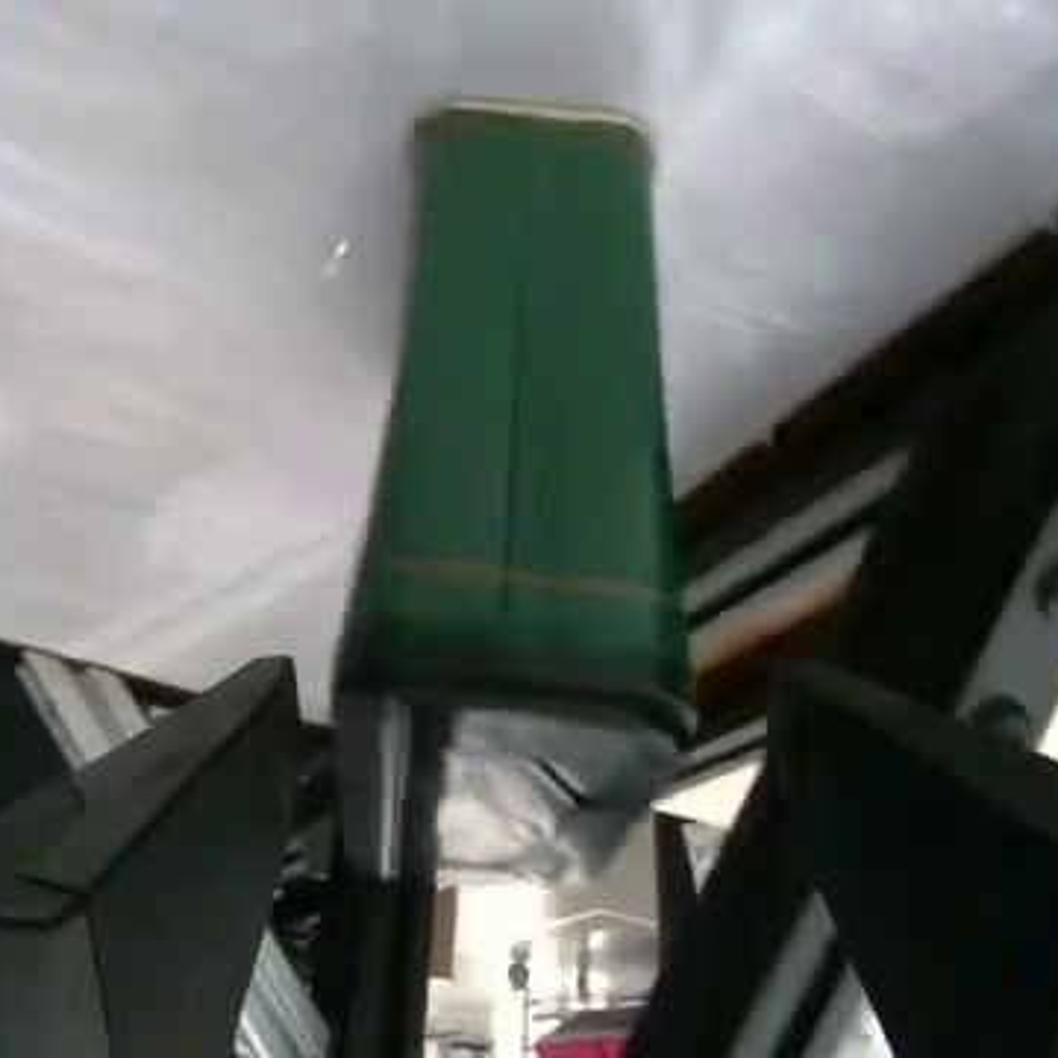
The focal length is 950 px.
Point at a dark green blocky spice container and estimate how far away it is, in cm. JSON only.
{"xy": [512, 674], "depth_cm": 8.4}
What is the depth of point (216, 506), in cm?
20.2
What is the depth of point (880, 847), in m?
0.084
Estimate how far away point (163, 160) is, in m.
0.131
